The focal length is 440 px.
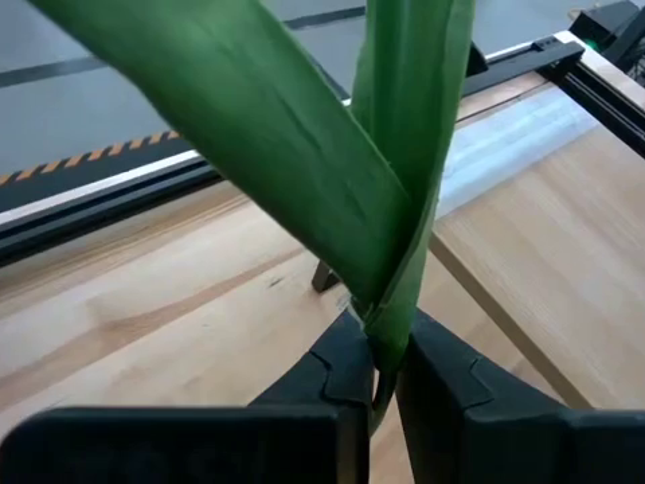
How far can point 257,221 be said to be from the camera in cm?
37.7

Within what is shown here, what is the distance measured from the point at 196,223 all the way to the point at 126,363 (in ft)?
0.40

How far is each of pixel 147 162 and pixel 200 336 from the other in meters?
1.23

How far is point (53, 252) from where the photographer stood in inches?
12.72

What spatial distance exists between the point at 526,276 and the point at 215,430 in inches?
8.27

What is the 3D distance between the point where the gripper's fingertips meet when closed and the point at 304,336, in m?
0.23

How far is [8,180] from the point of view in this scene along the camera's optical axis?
1.27 m

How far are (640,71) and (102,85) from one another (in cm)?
246.7

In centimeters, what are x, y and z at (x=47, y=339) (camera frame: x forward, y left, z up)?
(29.0, 17.8, -6.3)

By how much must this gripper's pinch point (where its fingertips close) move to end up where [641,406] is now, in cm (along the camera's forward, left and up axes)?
(7.6, -12.7, -5.4)

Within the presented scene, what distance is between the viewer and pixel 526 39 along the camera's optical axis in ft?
8.12

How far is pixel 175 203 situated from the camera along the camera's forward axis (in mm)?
368

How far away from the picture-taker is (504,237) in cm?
22.5

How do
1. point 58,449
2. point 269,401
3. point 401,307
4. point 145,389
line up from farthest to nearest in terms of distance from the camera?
point 145,389 → point 401,307 → point 269,401 → point 58,449

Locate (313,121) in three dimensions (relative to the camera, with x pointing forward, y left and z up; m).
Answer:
(0.068, 0.001, 0.019)

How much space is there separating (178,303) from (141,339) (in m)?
0.04

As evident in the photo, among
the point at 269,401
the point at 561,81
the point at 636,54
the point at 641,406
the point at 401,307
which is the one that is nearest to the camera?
the point at 269,401

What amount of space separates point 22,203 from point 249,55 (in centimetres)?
144.6

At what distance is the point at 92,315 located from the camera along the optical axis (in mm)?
305

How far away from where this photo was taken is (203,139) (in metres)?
0.06

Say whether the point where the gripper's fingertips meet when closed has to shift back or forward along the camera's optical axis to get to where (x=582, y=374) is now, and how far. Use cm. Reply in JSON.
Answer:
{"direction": "forward", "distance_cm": 8.0}

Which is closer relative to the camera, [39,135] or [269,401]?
[269,401]

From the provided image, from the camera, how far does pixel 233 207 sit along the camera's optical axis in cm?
37.9

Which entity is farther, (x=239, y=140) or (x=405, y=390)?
(x=405, y=390)

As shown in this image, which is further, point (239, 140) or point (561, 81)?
point (561, 81)

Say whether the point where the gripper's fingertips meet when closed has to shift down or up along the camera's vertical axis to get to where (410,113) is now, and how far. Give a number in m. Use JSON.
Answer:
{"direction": "up", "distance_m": 0.044}

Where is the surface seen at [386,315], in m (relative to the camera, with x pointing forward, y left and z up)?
(0.082, -0.012, -0.014)
